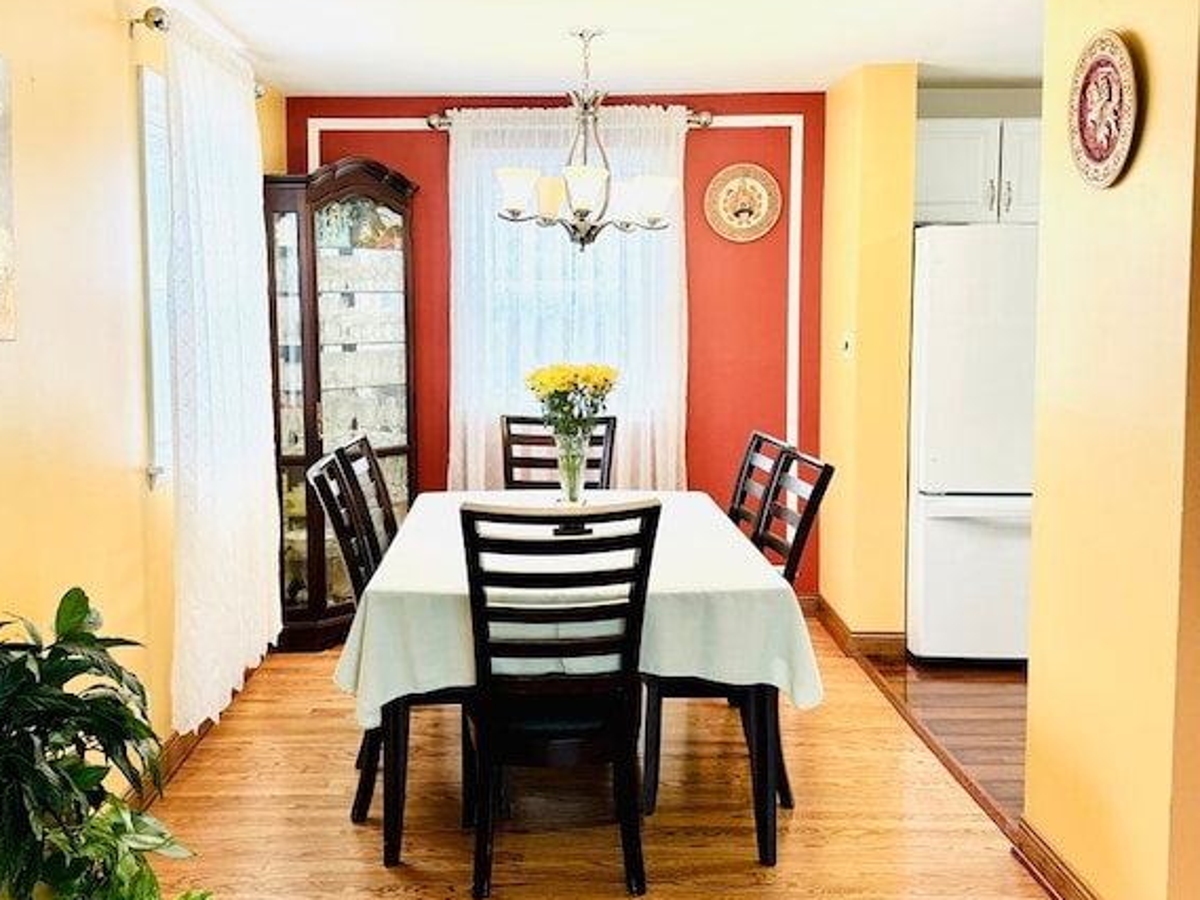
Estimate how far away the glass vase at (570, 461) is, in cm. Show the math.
Opposite edges: (578, 428), (577, 503)
True span ≈ 22.8 cm
Span in pixels = sqrt((578 - 577)^2 + (503 - 428)^2) = 75 px
Focal length ≈ 1200 px
Distance = focal length * true span / span in pixels = 1200 * 22.8 / 75 = 364.8 cm
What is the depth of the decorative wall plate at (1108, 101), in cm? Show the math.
Opposite edges: (1104, 31), (1104, 190)
True span ≈ 34.9 cm
Span in pixels = 190 - 31 = 159 px
Distance = focal length * true span / span in pixels = 1200 * 34.9 / 159 = 263.4 cm
